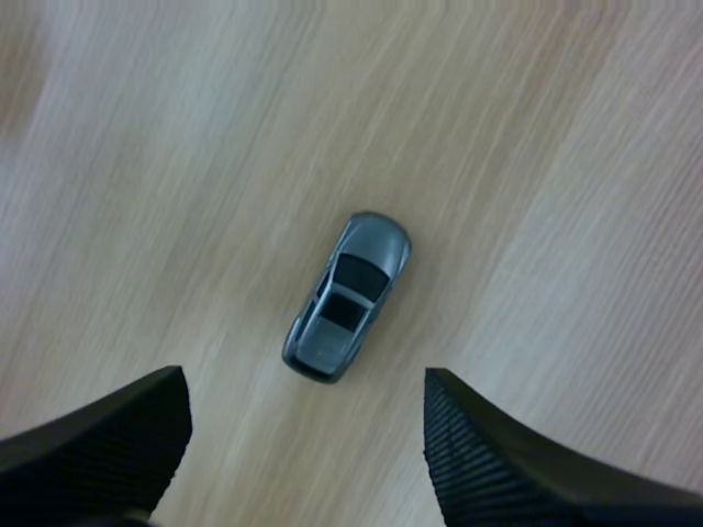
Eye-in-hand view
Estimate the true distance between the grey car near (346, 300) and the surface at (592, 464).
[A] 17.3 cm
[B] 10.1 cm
[B]
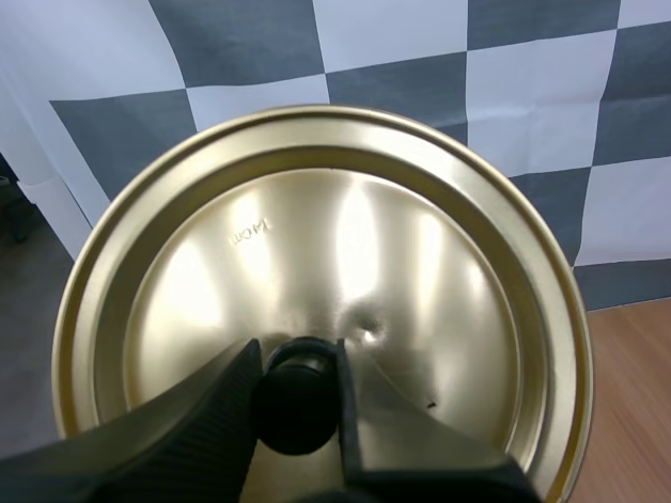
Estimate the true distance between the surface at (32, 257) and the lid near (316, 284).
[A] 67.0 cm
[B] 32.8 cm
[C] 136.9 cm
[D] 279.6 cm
[D]
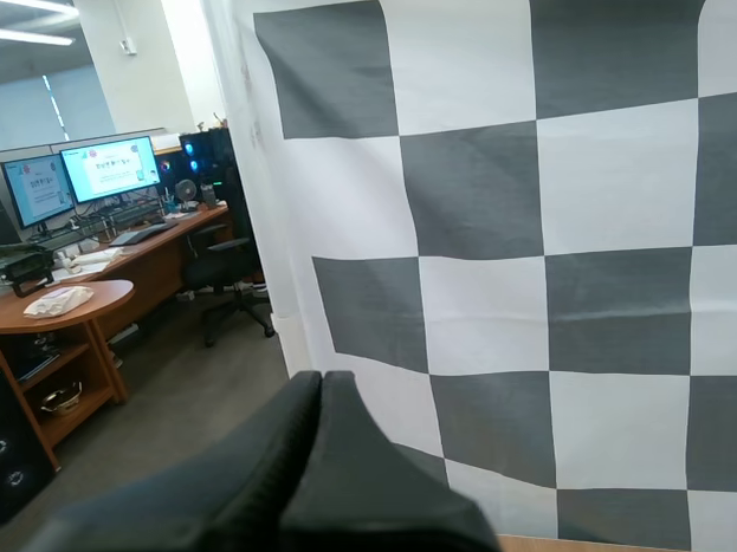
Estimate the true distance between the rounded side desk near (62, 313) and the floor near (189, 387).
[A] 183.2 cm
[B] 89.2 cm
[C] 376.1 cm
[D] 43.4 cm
[B]
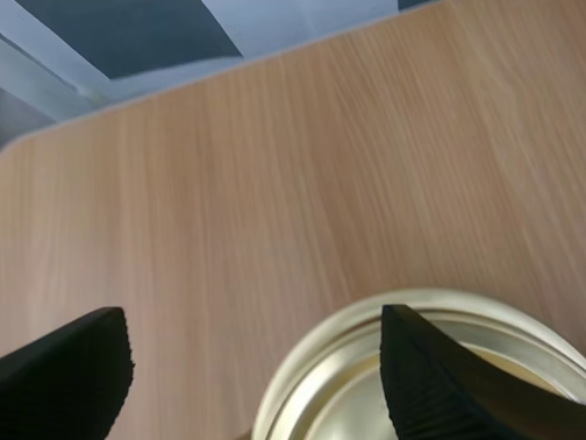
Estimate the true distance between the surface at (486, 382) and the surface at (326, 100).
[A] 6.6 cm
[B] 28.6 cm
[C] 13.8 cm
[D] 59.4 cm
[B]
